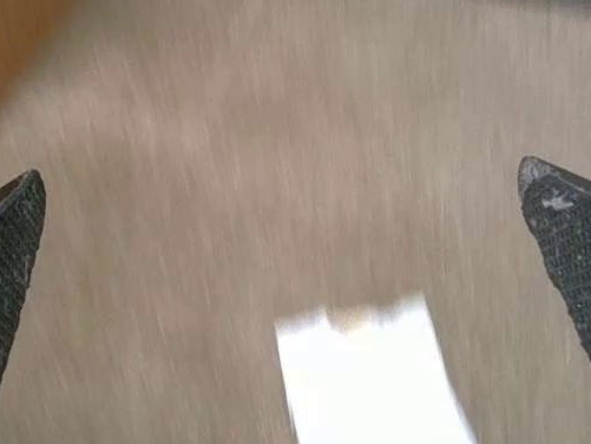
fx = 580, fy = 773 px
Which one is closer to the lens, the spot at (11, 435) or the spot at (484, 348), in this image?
Looking at the spot at (11, 435) and the spot at (484, 348), the camera sits closer to the spot at (11, 435).
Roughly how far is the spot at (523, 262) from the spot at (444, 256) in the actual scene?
Measured in 3D, the distance from the spot at (523, 262) to the spot at (444, 256) is 5.3 centimeters.
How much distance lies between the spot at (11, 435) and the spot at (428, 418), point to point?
Measured in 3D, the distance from the spot at (11, 435) to the spot at (428, 418) is 23.7 centimeters.
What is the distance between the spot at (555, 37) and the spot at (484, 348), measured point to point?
The spot at (555, 37) and the spot at (484, 348) are 27.8 centimeters apart.
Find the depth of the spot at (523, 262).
The depth of the spot at (523, 262) is 41.0 centimeters.
